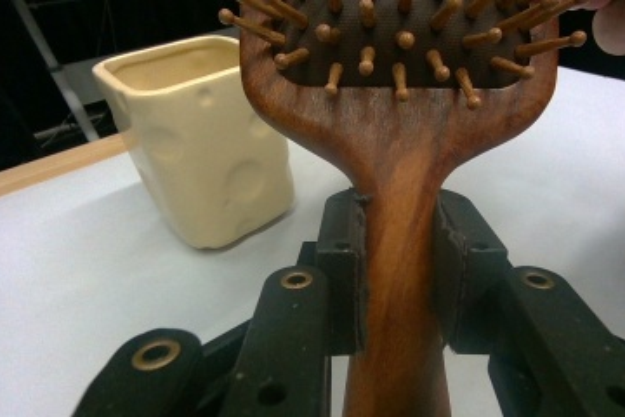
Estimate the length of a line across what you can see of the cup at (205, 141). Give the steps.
Physical span ≈ 13.1 cm
Endpoints: (158, 46), (249, 231)
Span in the image = √((249 - 158)² + (231 - 46)²) = 206 px
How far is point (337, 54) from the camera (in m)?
0.078
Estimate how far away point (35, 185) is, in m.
0.327
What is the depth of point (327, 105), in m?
0.079
